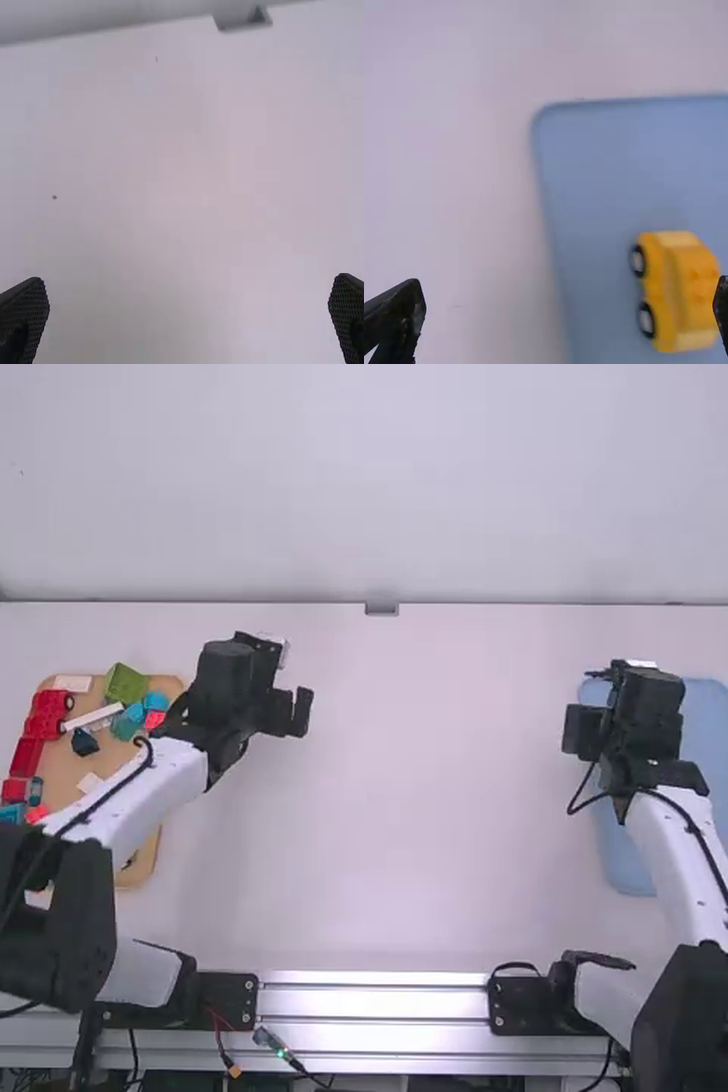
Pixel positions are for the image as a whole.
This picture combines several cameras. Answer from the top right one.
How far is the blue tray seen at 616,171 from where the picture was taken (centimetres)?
29.5cm

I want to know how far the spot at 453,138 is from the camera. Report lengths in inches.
11.5in

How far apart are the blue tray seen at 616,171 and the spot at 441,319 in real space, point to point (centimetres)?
20.2cm

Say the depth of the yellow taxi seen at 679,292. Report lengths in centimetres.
20.9cm

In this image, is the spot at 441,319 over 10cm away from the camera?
yes

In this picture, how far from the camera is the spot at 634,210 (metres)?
0.283m

